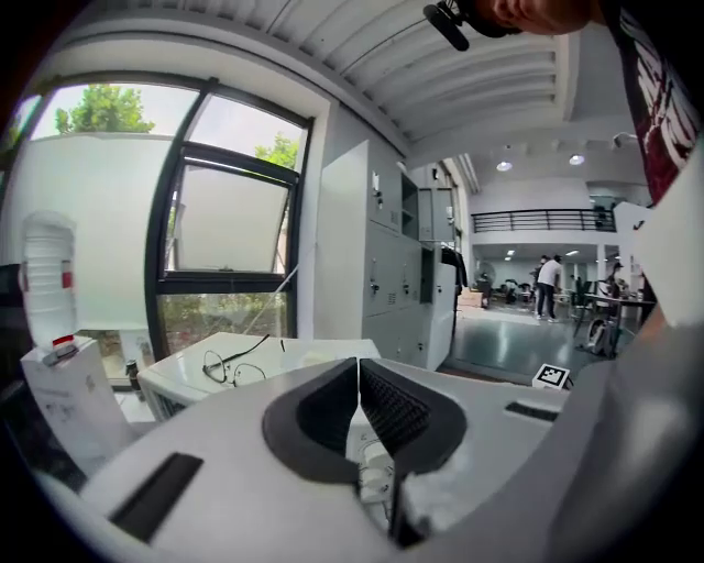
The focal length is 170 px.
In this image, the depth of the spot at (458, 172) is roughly 165.8 in.
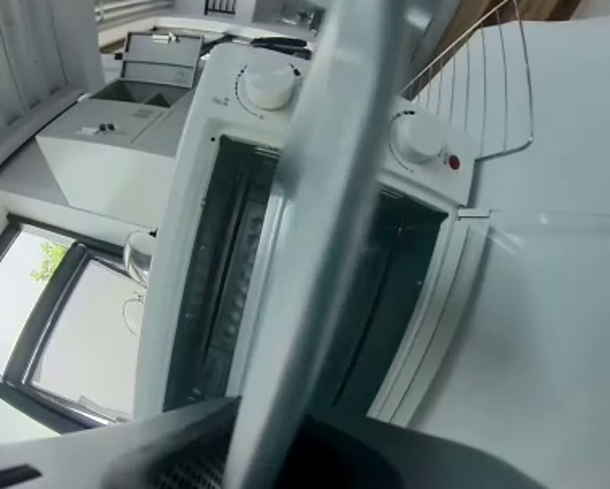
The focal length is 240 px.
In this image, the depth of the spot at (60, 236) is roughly 39.6 in.
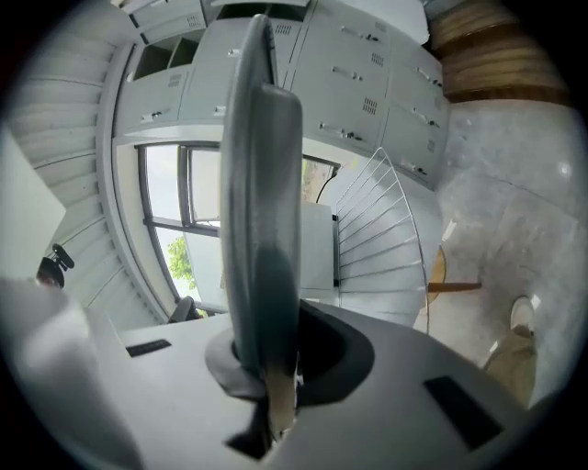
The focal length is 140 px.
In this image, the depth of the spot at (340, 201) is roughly 15.7 in.
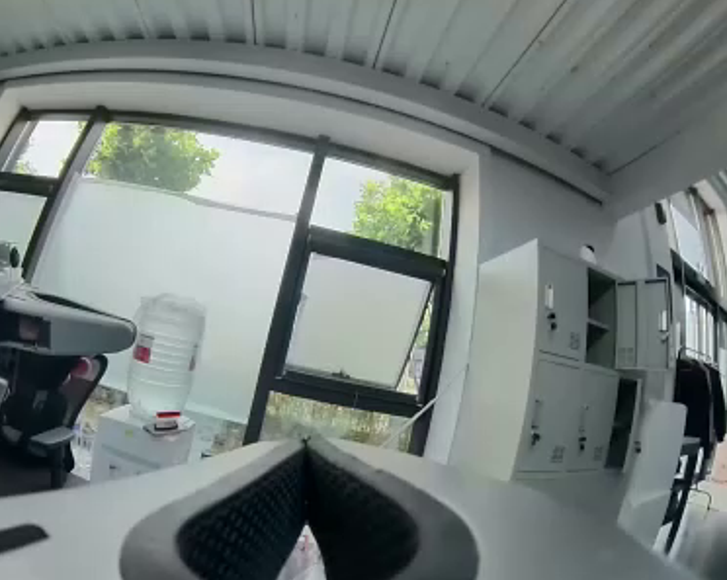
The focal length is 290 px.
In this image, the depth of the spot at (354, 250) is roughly 67.3 in.
